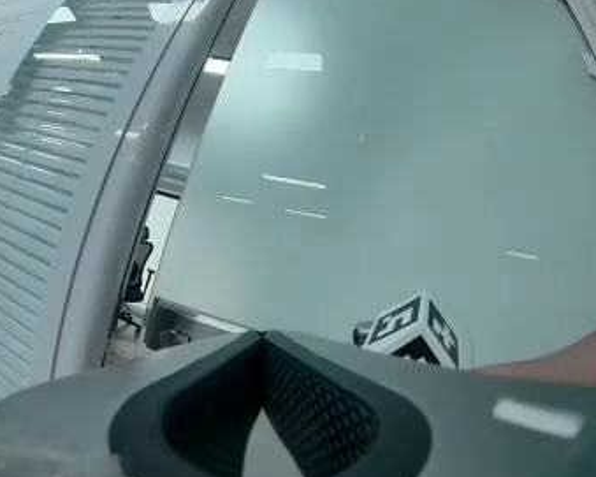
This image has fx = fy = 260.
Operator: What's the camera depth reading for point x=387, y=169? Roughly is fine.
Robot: 39cm.
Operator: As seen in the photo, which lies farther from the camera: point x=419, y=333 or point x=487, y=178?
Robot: Point x=487, y=178.
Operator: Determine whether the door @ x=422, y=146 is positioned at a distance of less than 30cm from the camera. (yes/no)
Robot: No.
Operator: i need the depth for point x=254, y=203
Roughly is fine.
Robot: 35cm.
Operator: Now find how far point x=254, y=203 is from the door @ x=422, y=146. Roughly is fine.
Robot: 29cm.
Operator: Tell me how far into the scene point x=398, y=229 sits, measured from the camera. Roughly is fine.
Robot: 39cm.
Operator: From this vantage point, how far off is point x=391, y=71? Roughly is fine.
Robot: 41cm.
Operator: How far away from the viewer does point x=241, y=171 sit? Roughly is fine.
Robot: 36cm.
